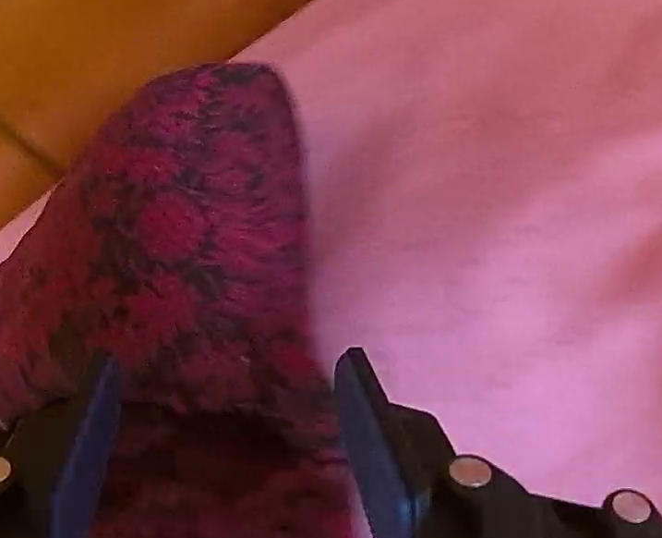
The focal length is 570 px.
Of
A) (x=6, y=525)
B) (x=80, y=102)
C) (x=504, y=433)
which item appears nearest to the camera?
(x=6, y=525)

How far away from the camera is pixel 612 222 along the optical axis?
0.512 feet

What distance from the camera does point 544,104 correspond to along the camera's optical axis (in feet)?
0.624

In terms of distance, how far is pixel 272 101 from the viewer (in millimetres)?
225

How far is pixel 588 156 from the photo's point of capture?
171mm

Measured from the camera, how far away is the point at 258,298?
0.179m

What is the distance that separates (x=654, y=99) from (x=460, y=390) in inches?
4.67

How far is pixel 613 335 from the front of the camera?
0.464ft

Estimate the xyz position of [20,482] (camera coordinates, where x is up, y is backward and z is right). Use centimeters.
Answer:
(-3.2, -6.9, -4.3)

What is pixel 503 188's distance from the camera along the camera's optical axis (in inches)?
7.12

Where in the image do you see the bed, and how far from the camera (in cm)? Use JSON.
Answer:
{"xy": [638, 161], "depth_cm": 16.1}

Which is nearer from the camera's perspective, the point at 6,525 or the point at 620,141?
the point at 6,525

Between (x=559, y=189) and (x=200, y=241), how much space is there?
120 millimetres

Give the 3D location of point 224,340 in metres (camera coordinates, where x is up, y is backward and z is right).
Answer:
(-0.022, -0.173, -0.032)

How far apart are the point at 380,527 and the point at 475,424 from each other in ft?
0.229

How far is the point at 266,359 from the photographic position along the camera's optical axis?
0.170m

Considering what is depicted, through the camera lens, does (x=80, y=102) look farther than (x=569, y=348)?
Yes
